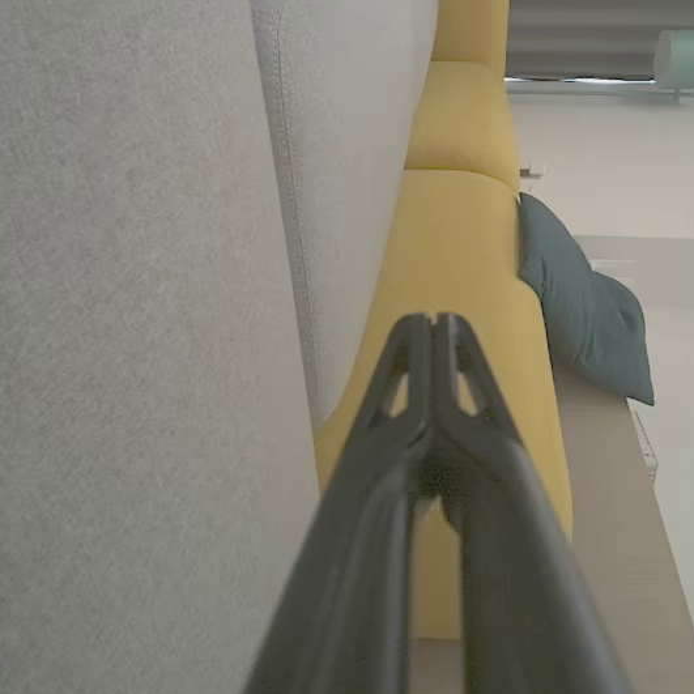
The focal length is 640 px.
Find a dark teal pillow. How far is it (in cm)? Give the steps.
Pixel: (594, 313)
Edges: (546, 206), (621, 394)
Apparent size = √((621 - 546)² + (394 - 206)²) = 202 px
Actual size ≈ 48.1 cm
Depth = focal length · actual size / apparent size = 640 · 48.1 / 202 = 152.4 cm
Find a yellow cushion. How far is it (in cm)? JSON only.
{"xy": [448, 260], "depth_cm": 132.3}
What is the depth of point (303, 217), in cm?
65.3
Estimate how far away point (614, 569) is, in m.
1.06
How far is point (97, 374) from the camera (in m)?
0.21
